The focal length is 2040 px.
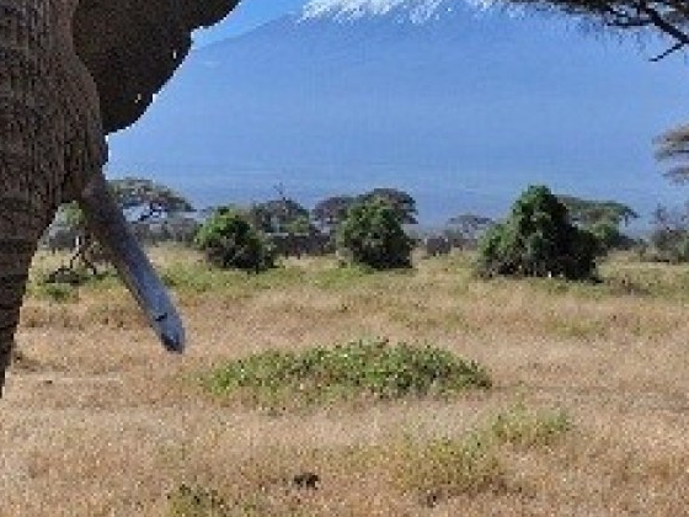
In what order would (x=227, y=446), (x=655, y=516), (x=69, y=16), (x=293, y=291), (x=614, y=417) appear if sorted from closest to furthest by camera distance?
1. (x=69, y=16)
2. (x=655, y=516)
3. (x=227, y=446)
4. (x=614, y=417)
5. (x=293, y=291)

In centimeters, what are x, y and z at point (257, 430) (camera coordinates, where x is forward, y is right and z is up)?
(1101, -47, -92)

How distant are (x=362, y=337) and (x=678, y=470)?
10175 mm

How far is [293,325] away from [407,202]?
39428mm

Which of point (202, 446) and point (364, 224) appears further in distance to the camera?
point (364, 224)

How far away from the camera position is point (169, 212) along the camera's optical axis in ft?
189

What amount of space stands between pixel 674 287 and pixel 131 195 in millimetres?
29693

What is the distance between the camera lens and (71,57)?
3129 mm

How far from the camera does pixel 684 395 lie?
14092mm

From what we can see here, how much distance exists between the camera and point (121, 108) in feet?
12.0

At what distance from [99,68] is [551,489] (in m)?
5.63

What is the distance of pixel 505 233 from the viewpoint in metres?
32.3

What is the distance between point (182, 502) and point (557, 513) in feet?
5.72

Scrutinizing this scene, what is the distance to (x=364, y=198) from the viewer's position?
55.8m

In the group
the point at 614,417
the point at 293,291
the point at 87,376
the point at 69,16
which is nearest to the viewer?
the point at 69,16

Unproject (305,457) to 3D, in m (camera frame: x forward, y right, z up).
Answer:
(9.61, -0.18, -0.93)

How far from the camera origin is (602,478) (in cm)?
928

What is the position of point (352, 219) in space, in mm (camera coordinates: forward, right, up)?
(37575, 144, 711)

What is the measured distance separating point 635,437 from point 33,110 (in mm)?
7866

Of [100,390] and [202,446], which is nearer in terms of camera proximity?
[202,446]

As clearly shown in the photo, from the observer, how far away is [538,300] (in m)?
24.8

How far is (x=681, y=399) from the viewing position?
45.2ft

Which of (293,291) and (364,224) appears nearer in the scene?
(293,291)
